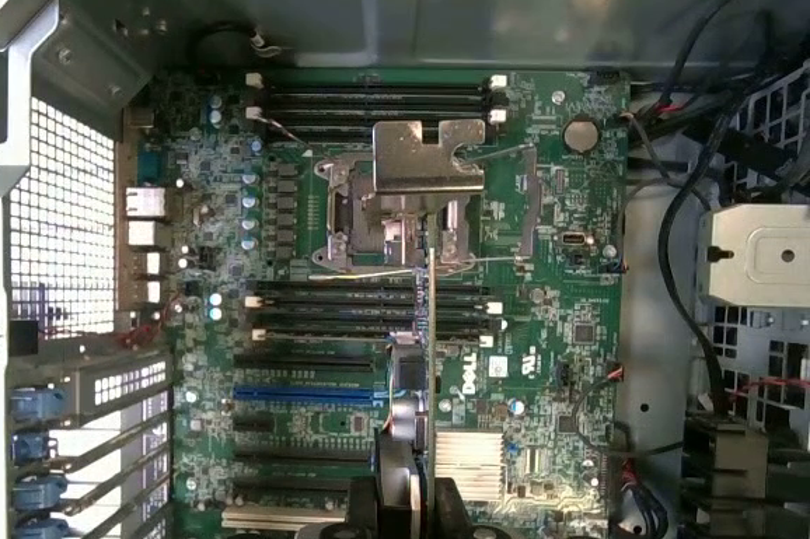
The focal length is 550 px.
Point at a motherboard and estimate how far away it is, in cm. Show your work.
Position in the image: (313, 237)
Endpoints: (162, 313), (619, 306)
Apparent span = √((619 - 162)² + (313 - 306)²) = 457 px
Real span ≈ 28.9 cm
Depth = focal length · real span / apparent span = 550 · 28.9 / 457 = 34.8 cm
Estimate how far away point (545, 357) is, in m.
0.346
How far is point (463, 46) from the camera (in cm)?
31.6
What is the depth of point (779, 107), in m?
0.291
